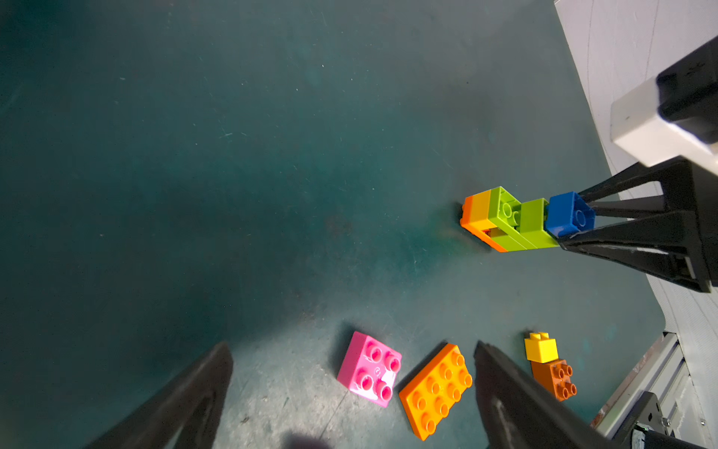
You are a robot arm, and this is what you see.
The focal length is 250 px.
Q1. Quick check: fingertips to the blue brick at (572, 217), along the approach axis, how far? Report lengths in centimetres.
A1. 11.0 centimetres

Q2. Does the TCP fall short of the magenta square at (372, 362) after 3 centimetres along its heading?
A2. Yes

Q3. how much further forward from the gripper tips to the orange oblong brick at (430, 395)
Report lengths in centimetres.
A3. 4.7 centimetres

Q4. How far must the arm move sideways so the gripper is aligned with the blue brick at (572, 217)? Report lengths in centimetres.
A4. Right by 16.8 centimetres

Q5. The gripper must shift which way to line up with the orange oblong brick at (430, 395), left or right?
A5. Right

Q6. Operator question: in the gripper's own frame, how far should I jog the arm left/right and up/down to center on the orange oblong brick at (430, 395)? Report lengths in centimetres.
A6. Right by 5.5 centimetres / down by 10.5 centimetres

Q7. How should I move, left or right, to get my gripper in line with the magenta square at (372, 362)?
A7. Right

